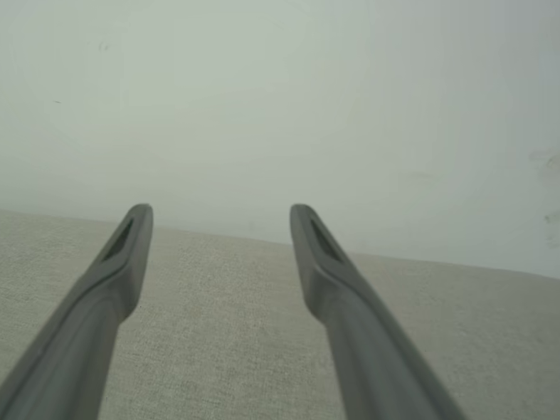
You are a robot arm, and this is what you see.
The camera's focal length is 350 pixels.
**Of pixel (504, 174) and pixel (352, 302), which is a longer way from the camera?**
Pixel (504, 174)

**Which is the closer of the two, pixel (384, 106) or pixel (111, 201)?**
Pixel (384, 106)

**Camera-to-pixel (240, 304) range?**
About 338 millimeters

**Determine whether pixel (31, 36) is located at a distance greater than 1000 millimeters from the camera.**
No

